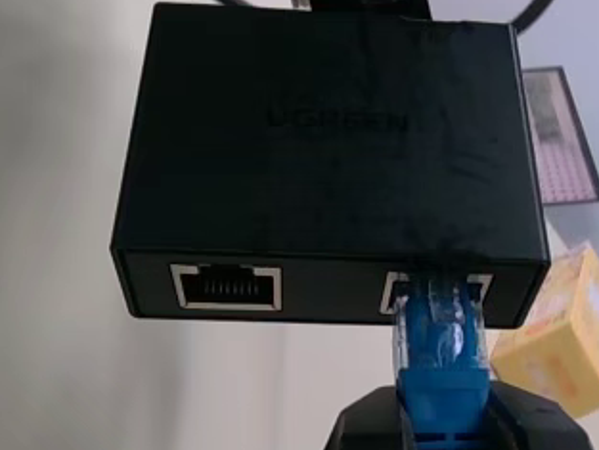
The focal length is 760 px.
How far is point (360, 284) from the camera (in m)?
0.114
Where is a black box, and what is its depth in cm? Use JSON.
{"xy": [322, 157], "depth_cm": 11.5}
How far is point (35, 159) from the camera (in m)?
0.234
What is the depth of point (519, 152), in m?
0.120
